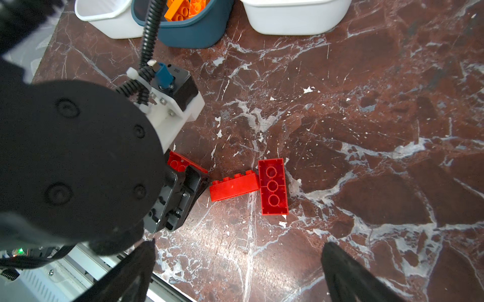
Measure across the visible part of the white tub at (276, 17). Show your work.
True span ≈ 12.8 cm
Opposite edges: (248, 17), (342, 17)
Apparent span = 342 − 248 = 94 px
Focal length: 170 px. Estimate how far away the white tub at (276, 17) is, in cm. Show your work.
Distance from the camera = focal length × true span ÷ apparent span = 170 × 12.8 ÷ 94 = 23.1 cm
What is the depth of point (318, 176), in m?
0.218
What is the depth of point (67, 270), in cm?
30.5
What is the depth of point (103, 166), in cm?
6.8
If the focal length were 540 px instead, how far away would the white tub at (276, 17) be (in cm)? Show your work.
Distance from the camera = focal length × true span ÷ apparent span = 540 × 12.8 ÷ 94 = 73.5 cm
